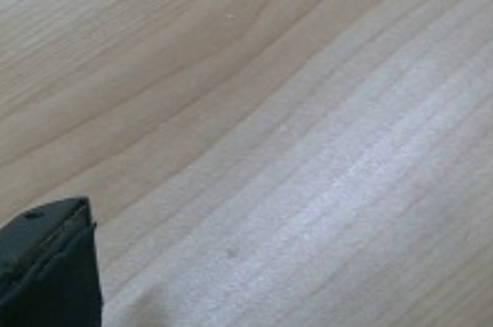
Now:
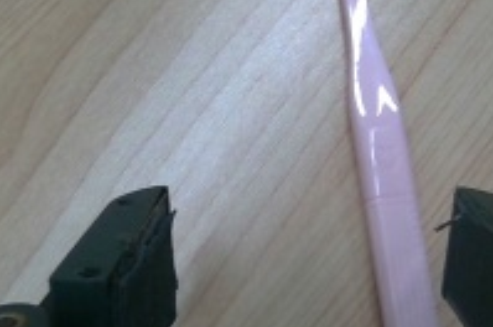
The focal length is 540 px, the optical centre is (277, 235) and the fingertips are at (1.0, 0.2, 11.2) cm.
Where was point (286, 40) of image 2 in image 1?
out of view
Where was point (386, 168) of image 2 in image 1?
out of view
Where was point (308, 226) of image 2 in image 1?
out of view
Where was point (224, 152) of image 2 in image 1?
[431, 68]
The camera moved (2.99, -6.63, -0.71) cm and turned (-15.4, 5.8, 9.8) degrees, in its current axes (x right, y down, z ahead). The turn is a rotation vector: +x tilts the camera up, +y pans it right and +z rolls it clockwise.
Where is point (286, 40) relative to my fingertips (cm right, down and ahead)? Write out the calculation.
Same point in image 1: out of view, so can't triangulate
Depth by eye ≈ 14.0 cm
Right of the camera = (x − centre x) × depth ÷ focal length = (286 − 277) × 14.0 ÷ 540 = 0.2 cm
Down from the camera = (y − centre y) × depth ÷ focal length = (40 − 235) × 14.0 ÷ 540 = -5.1 cm
From the fingertips = (right, down, depth) − fingertips = (0.2, -5.1, 14.0) − (1.0, 0.2, 11.2) = (-0.8, -5.3, 2.8) cm
Between the fingers? no
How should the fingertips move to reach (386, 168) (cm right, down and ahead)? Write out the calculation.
Same point in image 1: out of view, so can't triangulate
Depth by eye ≈ 13.1 cm
Right of the camera = (x − centre x) × depth ÷ focal length = (386 − 277) × 13.1 ÷ 540 = 2.6 cm
Down from the camera = (y − centre y) × depth ÷ focal length = (168 − 235) × 13.1 ÷ 540 = -1.6 cm
From the fingertips = (right, down, depth) − fingertips = (2.6, -1.6, 13.1) − (1.0, 0.2, 11.2) = (1.6, -1.8, 1.9) cm
Between the fingers? no
